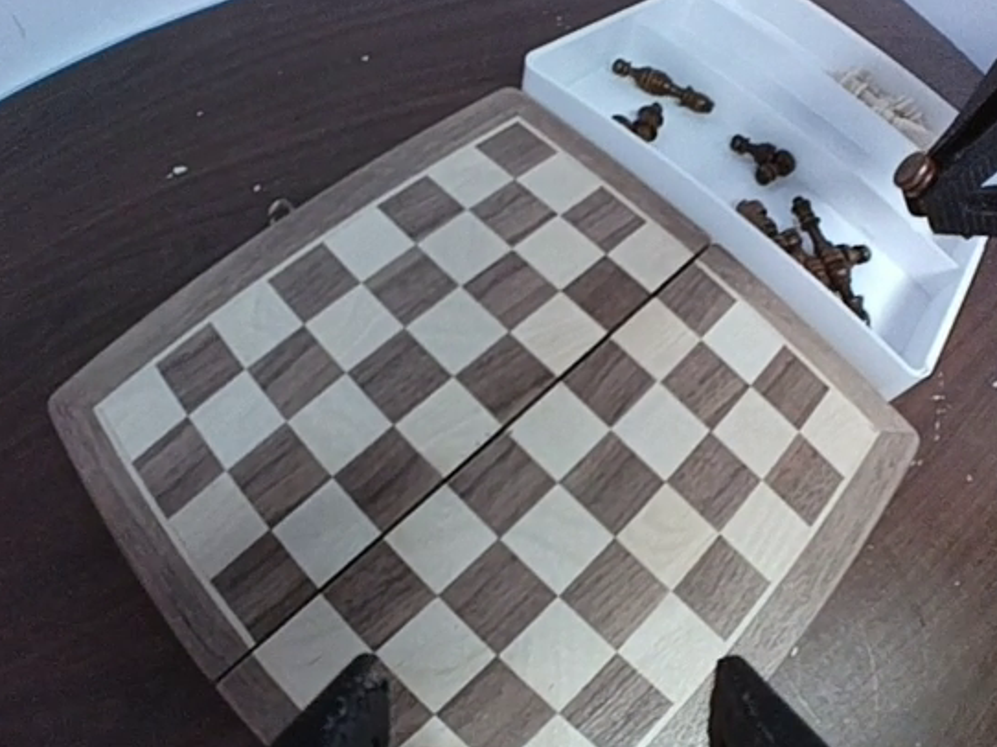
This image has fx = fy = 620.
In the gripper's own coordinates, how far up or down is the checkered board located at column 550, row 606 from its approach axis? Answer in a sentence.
Shift 77 mm down.
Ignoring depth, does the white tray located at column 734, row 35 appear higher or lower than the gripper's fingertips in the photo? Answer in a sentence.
In the photo, the white tray located at column 734, row 35 appears higher than the gripper's fingertips.
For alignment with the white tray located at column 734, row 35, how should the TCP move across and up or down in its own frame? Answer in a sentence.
Move the gripper 134 mm right and 145 mm up.
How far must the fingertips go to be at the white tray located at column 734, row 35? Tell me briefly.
About 445 mm.
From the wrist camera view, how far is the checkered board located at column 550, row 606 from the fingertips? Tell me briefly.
About 121 mm.
